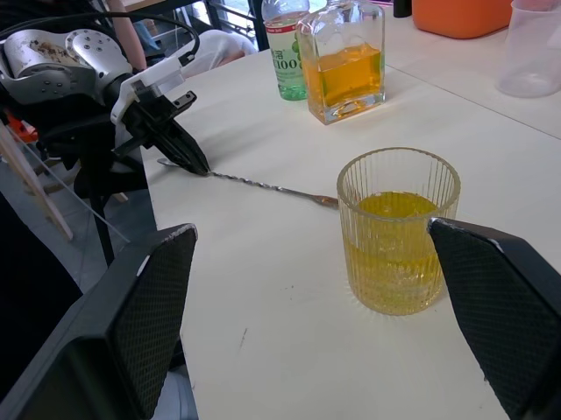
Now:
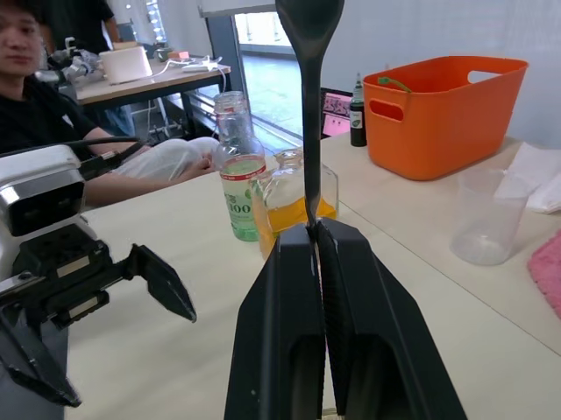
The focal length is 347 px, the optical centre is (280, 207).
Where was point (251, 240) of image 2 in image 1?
[298, 98]
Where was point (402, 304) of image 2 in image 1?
on the gripper
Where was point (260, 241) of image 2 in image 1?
[308, 92]
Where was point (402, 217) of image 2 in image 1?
[447, 69]
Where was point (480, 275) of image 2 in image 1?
[526, 105]
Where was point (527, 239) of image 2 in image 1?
out of view
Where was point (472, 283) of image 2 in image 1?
[517, 112]
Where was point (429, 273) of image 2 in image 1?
[473, 108]
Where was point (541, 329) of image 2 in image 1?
out of view
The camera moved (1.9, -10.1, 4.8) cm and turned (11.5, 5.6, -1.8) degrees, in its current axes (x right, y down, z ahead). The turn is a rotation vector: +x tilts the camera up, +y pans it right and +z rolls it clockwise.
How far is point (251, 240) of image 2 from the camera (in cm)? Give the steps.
In image 1: (298, 98)
Lens distortion: small
Corrected for the turn = (298, 98) rotated by (-11.5, -5.6, 1.8) degrees = (266, 171)
Parallax in y = 171 − 240 = -69 px
Pixels from centre = 171 − 207 = -36 px
Depth = (focal length × move down − pixels from centre × move ahead) ÷ parallax = (347 × (-10.1) − (-36) × 4.8) ÷ (-69) = (-3504.7 − (-172.8)) ÷ (-69) = -3331.9 ÷ (-69) = 48.3 cm
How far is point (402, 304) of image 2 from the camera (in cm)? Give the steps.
In image 1: it moves with the camera, so can't triangulate
Depth ≈ 6.5 cm
